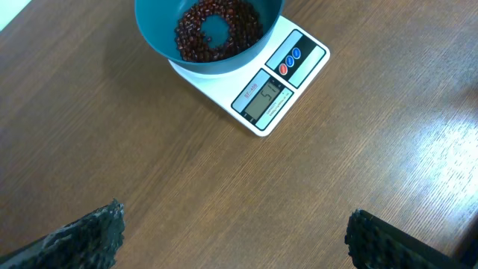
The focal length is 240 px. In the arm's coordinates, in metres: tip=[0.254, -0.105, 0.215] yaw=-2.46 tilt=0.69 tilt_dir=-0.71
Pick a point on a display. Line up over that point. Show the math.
Display: at (269, 92)
Spot straight below the gripper: (264, 200)
Gap right in the picture ≈ 0.010 m
Gap up in the picture ≈ 0.138 m
Picture right, in the arm's axes = (cos(yaw), sin(yaw)) = (cos(-2.46), sin(-2.46)) = (-0.777, -0.630)
Picture up, in the arm's axes = (-sin(yaw), cos(yaw)) = (0.630, -0.777)
Move = gap right * picture right + gap up * picture up = 0.010 * (-0.777, -0.630) + 0.138 * (0.630, -0.777) = (0.079, -0.114) m
New position = tip + move = (0.254, -0.105) + (0.079, -0.114) = (0.333, -0.219) m
Length of the move = sqrt(0.079^2 + (-0.114)^2) = 0.139 m
Lined up before moving (within 0.02 m)? 0.139 >= 0.02, so no
